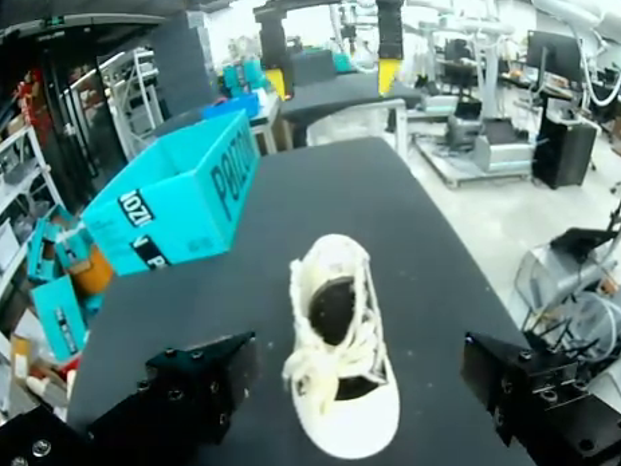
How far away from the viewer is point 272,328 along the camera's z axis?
339mm

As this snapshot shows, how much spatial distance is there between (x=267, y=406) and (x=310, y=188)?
0.440m

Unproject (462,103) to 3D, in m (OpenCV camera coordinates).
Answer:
(1.277, -1.159, 2.039)

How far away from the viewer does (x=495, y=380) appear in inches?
2.55

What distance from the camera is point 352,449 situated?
0.184 metres

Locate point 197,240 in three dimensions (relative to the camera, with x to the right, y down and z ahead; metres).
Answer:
(-0.191, 0.011, 0.452)

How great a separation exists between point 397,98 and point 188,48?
1488 millimetres

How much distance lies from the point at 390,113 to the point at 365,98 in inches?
6.75

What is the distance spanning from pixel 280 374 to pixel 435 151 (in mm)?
2288

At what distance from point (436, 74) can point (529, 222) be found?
9.385ft

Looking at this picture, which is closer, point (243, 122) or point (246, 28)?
point (243, 122)

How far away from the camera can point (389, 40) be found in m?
0.186

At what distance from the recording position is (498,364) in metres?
0.065

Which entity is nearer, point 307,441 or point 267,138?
point 307,441

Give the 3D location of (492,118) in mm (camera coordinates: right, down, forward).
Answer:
(1251, -836, 1584)

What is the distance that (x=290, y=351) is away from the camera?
30.9 centimetres

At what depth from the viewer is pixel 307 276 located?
0.334 m

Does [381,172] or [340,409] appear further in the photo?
[381,172]

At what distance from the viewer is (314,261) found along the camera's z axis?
0.358 m

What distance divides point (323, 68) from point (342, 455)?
2607 mm

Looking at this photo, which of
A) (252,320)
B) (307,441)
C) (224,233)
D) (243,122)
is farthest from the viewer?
(243,122)

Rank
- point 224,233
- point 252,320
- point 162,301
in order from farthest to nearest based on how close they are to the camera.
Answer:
point 224,233
point 162,301
point 252,320

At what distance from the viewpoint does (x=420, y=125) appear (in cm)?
288.6
